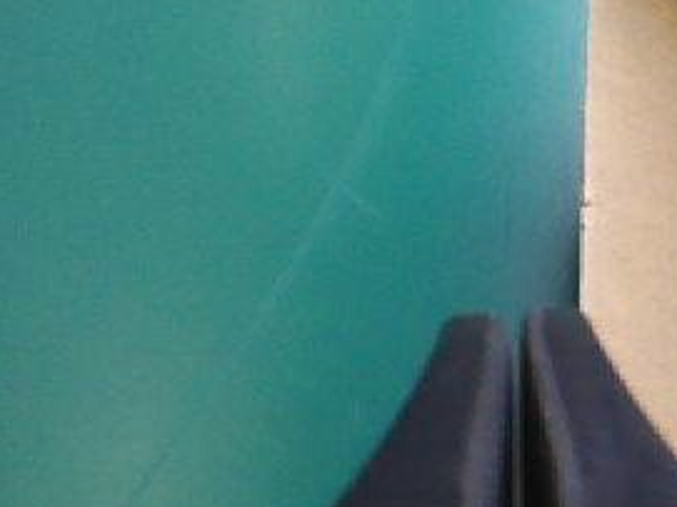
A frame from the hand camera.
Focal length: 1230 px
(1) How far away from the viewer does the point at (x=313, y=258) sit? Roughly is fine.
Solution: Roughly 37 centimeters.
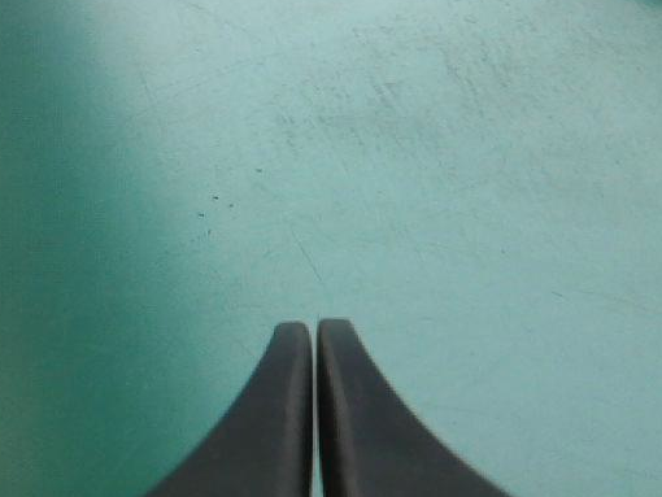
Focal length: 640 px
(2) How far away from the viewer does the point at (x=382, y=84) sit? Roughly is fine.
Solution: Roughly 40 centimeters.
